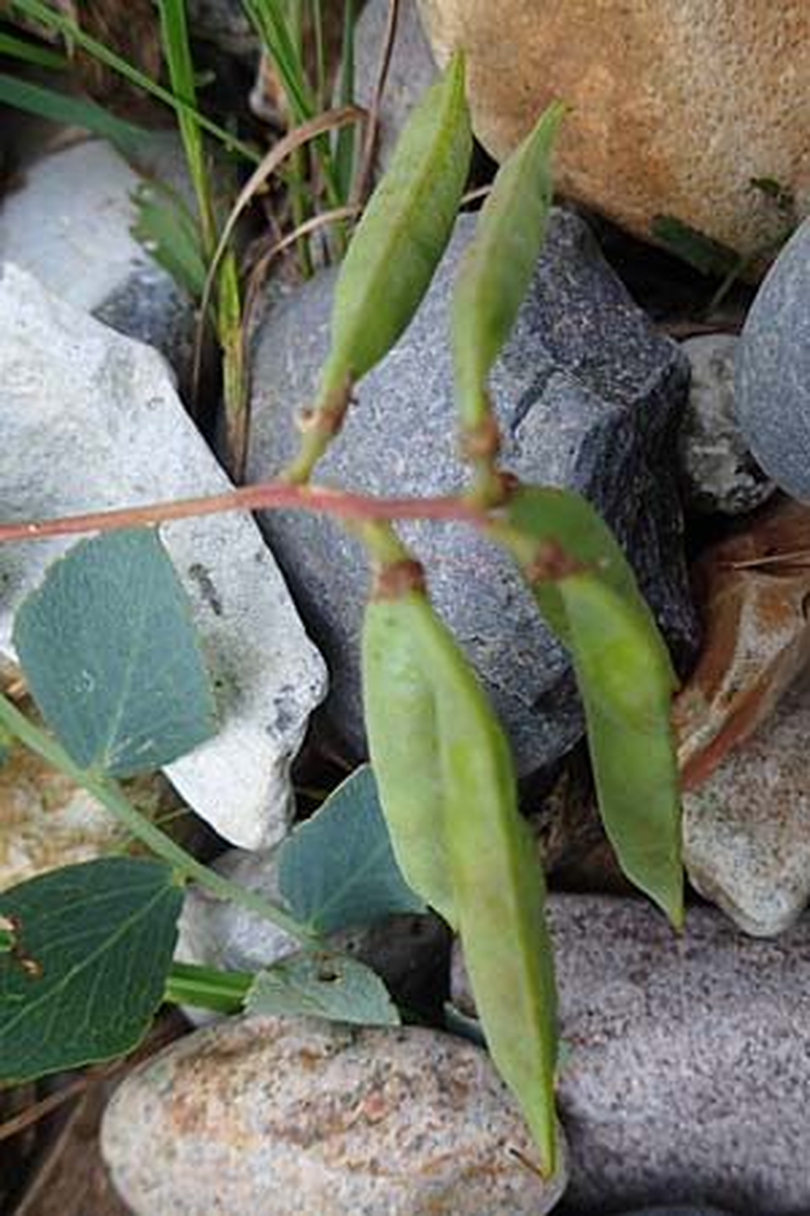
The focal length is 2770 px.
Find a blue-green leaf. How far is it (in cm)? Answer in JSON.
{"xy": [114, 655], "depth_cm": 27.1}
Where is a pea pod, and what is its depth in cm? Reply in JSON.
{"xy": [479, 857], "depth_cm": 21.5}
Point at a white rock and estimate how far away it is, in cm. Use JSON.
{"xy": [716, 433], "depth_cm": 29.3}
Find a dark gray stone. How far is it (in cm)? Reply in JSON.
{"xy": [552, 433], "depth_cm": 26.8}
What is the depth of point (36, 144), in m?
0.329
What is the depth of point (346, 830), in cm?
28.1
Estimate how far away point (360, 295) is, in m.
0.225
